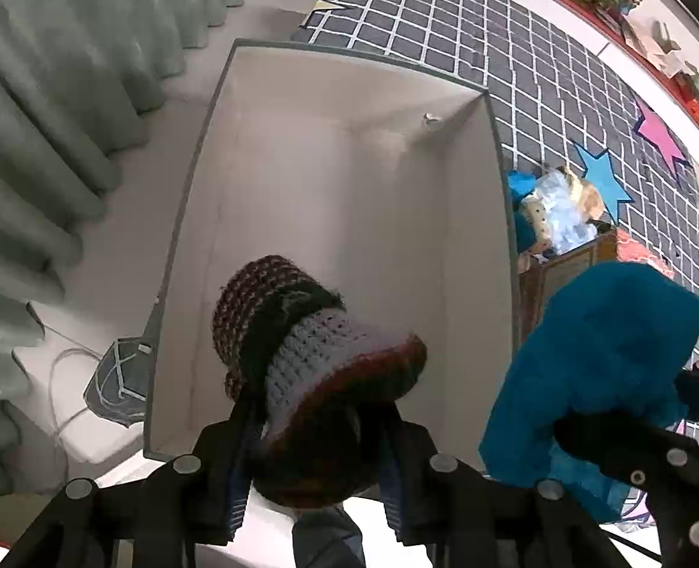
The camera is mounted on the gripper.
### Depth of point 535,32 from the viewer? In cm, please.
62.5 cm

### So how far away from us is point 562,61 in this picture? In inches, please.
24.5 in

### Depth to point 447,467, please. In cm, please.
7.6 cm

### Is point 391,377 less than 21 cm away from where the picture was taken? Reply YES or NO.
YES

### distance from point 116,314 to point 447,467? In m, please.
0.937 m

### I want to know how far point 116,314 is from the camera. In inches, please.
31.1 in

